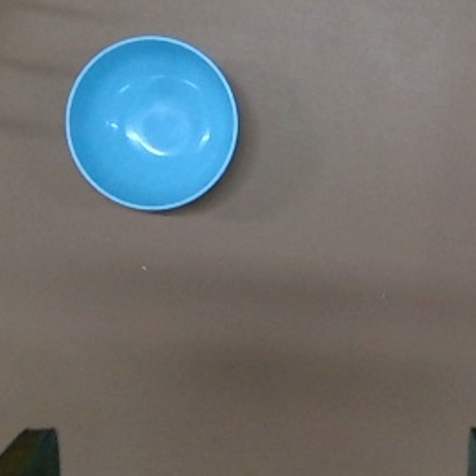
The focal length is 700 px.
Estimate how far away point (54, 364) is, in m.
0.60
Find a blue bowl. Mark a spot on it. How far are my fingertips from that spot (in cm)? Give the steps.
Where the fingertips would meet: pixel (266, 443), depth ≈ 16.4 cm
Blue bowl: pixel (151, 111), depth ≈ 57.5 cm
Ahead = object depth − fingertip depth = 57.5 − 16.4 = 41.1 cm
Right of the fingertips ≈ -12.1 cm
Down from the fingertips ≈ -12.0 cm
Total distance = √(ahead² + right² + down²) = √(41.1² + (-12.1)² + (-12.0)²) = 44.5 cm
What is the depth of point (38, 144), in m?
0.59
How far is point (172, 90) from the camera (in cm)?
57.2
